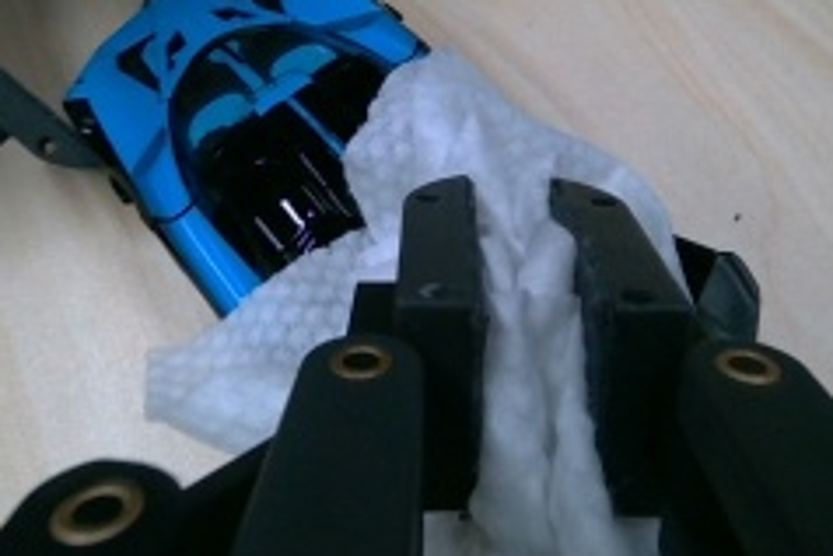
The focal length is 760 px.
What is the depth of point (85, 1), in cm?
20.3
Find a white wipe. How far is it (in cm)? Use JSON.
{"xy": [544, 550], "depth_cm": 7.8}
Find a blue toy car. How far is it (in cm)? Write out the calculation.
Location: (225, 89)
Edges: (140, 206), (383, 5)
Span in pixels = √((383 − 140)² + (206 − 5)²) = 315 px
Actual span ≈ 6.5 cm
Distance = focal length × actual span ÷ span in pixels = 760 × 6.5 ÷ 315 = 15.7 cm
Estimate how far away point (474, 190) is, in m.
0.097
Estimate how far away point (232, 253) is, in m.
0.131
